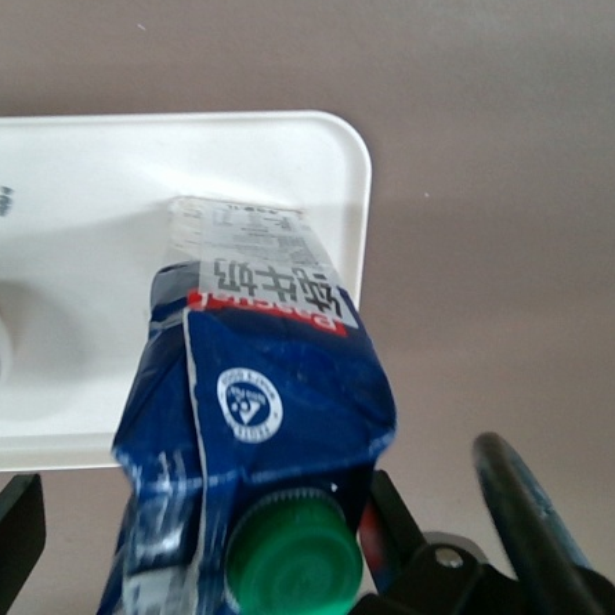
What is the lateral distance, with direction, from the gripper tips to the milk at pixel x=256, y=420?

From here, 0.015 m to the right.

